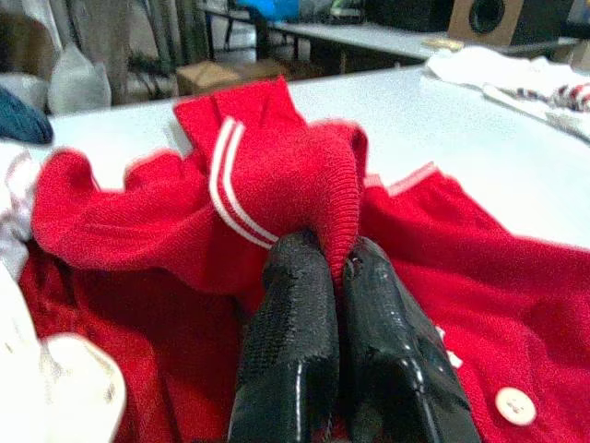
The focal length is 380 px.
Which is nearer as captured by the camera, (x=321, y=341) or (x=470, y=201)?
(x=321, y=341)

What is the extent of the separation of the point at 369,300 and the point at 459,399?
0.065ft

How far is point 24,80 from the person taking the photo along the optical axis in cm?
106.0

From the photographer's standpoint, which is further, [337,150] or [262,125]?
[262,125]

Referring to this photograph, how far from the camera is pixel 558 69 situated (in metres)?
0.64

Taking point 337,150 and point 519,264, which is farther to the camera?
point 519,264

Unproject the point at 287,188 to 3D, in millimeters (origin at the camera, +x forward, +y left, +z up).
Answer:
(96, 3, 8)

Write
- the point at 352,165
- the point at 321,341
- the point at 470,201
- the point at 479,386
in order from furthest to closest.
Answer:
the point at 470,201 > the point at 479,386 > the point at 352,165 > the point at 321,341

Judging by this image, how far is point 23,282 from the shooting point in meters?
0.18

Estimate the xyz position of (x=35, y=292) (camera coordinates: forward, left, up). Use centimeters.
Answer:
(18.2, 12.8, -3.6)

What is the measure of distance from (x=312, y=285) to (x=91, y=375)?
0.11 meters

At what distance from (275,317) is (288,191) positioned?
42 millimetres

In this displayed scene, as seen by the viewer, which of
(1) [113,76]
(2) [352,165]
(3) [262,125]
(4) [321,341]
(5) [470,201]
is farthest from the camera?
(1) [113,76]

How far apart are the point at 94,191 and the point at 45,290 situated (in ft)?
0.25

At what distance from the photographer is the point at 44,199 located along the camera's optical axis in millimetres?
204

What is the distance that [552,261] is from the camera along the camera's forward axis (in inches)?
7.36

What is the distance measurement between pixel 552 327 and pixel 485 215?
0.326 feet

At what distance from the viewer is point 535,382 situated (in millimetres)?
159

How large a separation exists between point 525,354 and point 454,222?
108mm

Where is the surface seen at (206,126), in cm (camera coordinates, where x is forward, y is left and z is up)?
(40.1, 9.7, 9.9)

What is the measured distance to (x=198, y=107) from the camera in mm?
438

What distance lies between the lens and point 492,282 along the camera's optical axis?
19.4 centimetres

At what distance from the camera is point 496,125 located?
1.673ft
